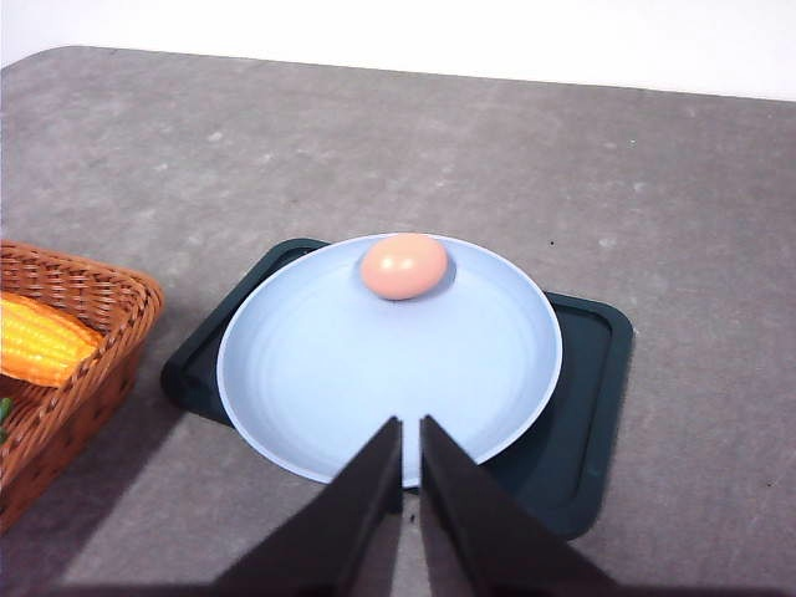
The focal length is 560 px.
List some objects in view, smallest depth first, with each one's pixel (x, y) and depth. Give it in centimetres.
- brown wicker basket: [46, 427]; 26.6 cm
- black tray: [557, 469]; 29.2 cm
- green object: [5, 403]; 32.0 cm
- yellow toy corn: [40, 343]; 32.1 cm
- light blue plate: [312, 363]; 34.8 cm
- orange oval object: [398, 266]; 35.9 cm

